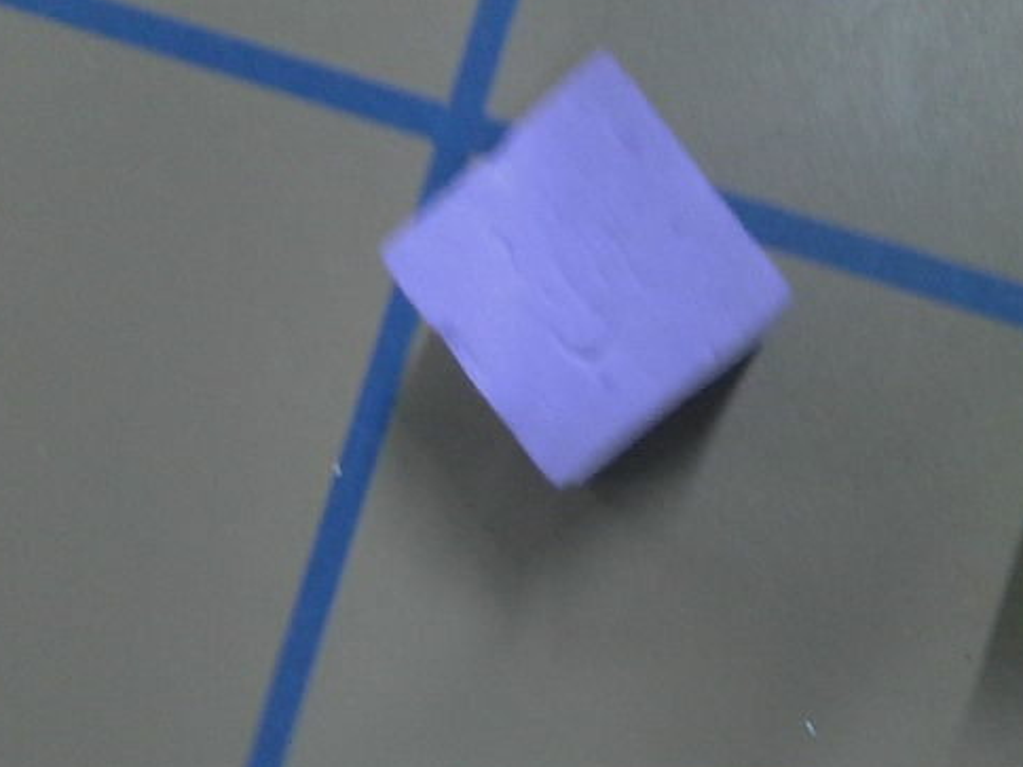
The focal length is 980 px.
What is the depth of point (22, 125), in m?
0.26
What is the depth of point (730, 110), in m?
0.24
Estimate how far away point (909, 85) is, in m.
0.24
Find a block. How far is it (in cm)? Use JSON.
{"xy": [590, 279], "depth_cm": 19.6}
